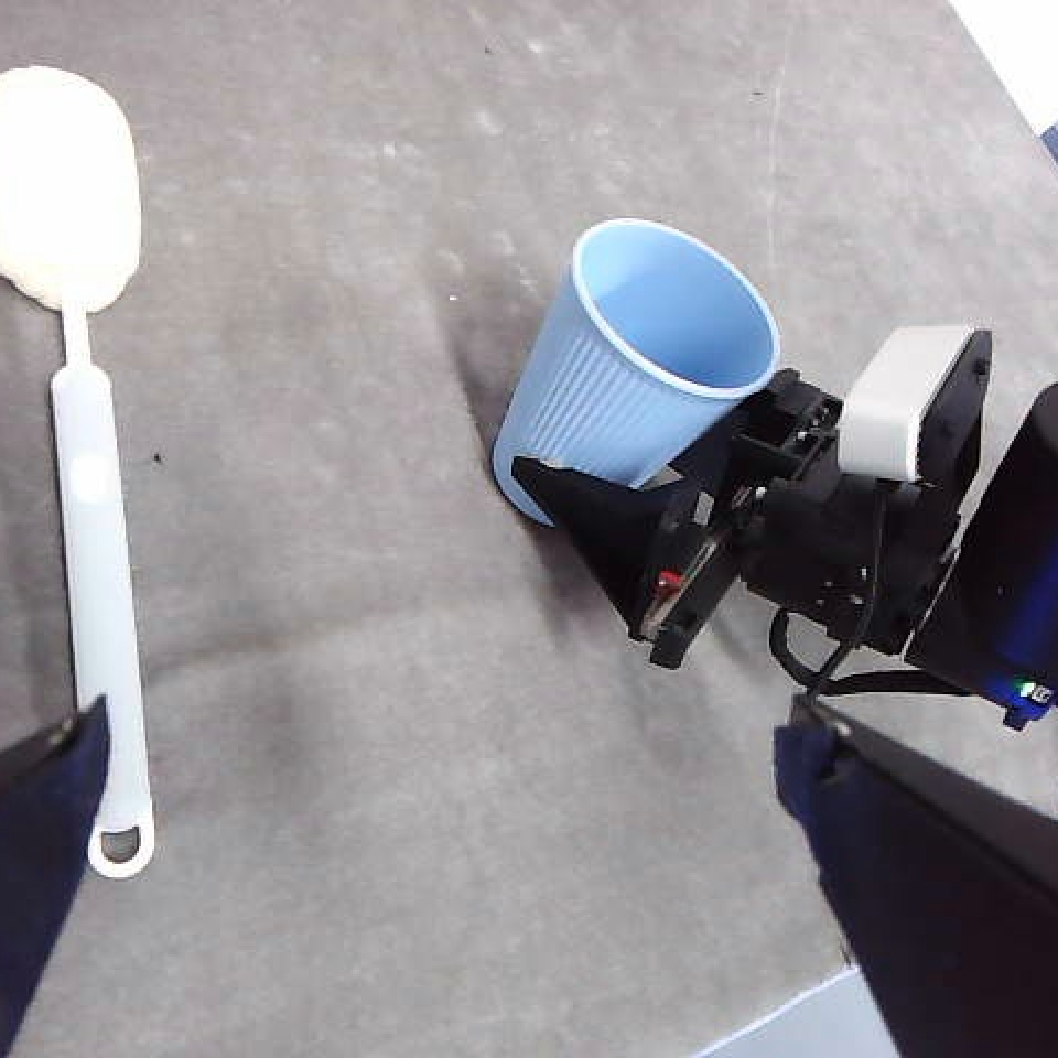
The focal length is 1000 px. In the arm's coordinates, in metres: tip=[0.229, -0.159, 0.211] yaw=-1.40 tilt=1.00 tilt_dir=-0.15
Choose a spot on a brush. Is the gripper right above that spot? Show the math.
Brush: at (91, 549)
Spot straight below the gripper: (140, 968)
Error right in the picture ≈ -0.038 m
Error up in the picture ≈ 0.115 m
Picture right, in the arm's axes = (cos(yaw), sin(yaw)) = (cos(-1.40), sin(-1.40)) = (0.170, -0.985)
Picture up, in the arm's axes = (-sin(yaw), cos(yaw)) = (0.985, 0.170)
Move = error right × picture right + error up × picture up = -0.038 × (0.170, -0.985) + 0.115 × (0.985, 0.170) = (0.107, 0.057) m
New position = tip + move = (0.229, -0.159) + (0.107, 0.057) = (0.336, -0.102) m
Distance to move = √(0.107² + 0.057²) = 0.121 m
Lined up (within 0.02 m)? 0.121 ≥ 0.02, so no
